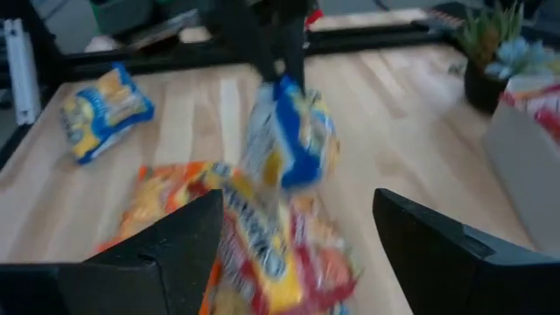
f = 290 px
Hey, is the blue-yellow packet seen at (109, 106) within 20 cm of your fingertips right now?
No.
